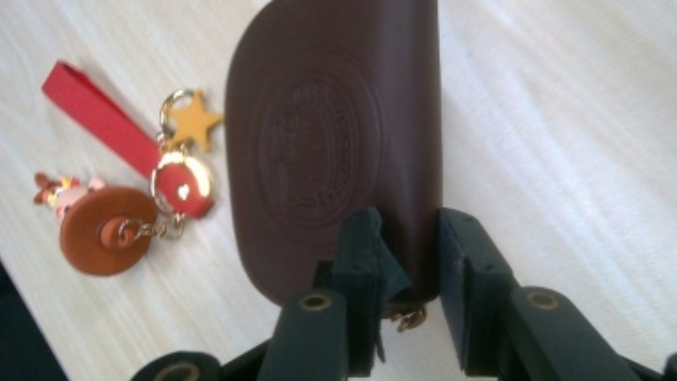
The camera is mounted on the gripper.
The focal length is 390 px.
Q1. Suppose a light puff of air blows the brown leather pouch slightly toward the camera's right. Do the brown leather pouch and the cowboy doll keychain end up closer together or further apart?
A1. further apart

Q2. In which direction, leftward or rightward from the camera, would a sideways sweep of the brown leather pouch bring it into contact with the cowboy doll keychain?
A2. leftward

